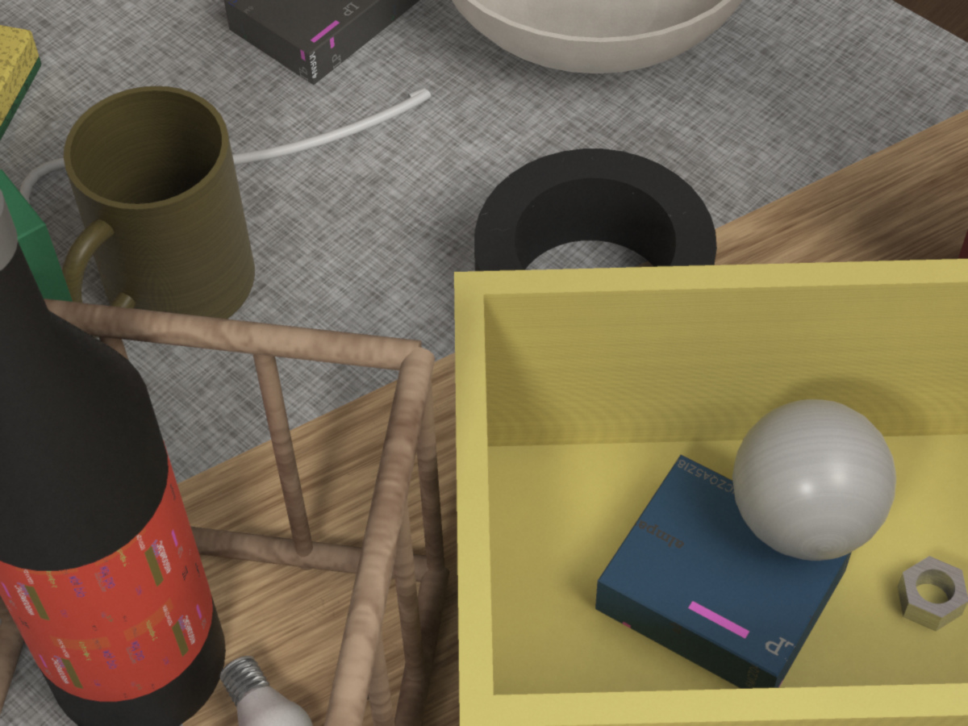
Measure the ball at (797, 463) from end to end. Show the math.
Actual size: about 6.5 cm
Edges: (756, 422), (871, 537)
Size in pixels = sqrt((871 - 756)^2 + (537 - 422)^2) = 163 px
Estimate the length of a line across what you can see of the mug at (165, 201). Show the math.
Actual size: about 7.7 cm
Edges: (76, 200), (241, 202)
Size in pixels = sqrt((241 - 76)^2 + (202 - 200)^2) = 165 px
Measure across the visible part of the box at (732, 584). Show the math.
Actual size: about 8.7 cm
Edges: (632, 527), (812, 629)
Size in pixels = sqrt((812 - 632)^2 + (629 - 527)^2) = 207 px
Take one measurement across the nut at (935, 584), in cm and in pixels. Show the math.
Actual size: about 2.9 cm
Edges: (919, 623), (945, 563)
Size in pixels = sqrt((945 - 919)^2 + (623 - 563)^2) = 65 px
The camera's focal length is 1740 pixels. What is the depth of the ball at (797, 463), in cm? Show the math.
Distance from the camera = focal length * actual size / size in pixels = 1740 * 6.5 / 163 = 69.4 cm
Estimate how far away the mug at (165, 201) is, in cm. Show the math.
Distance from the camera = focal length * actual size / size in pixels = 1740 * 7.7 / 165 = 81.2 cm
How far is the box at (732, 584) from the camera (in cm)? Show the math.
Distance from the camera = focal length * actual size / size in pixels = 1740 * 8.7 / 207 = 73.1 cm
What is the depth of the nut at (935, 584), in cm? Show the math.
Distance from the camera = focal length * actual size / size in pixels = 1740 * 2.9 / 65 = 77.6 cm
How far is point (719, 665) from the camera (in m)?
0.731
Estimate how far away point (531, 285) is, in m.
0.714
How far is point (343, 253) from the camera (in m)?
0.878
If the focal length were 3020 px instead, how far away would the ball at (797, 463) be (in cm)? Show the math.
Distance from the camera = focal length * actual size / size in pixels = 3020 * 6.5 / 163 = 120.4 cm
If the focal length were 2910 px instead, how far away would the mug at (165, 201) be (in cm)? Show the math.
Distance from the camera = focal length * actual size / size in pixels = 2910 * 7.7 / 165 = 135.8 cm
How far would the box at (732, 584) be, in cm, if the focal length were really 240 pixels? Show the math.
Distance from the camera = focal length * actual size / size in pixels = 240 * 8.7 / 207 = 10.1 cm
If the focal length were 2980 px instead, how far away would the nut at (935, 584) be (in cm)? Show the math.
Distance from the camera = focal length * actual size / size in pixels = 2980 * 2.9 / 65 = 133.0 cm
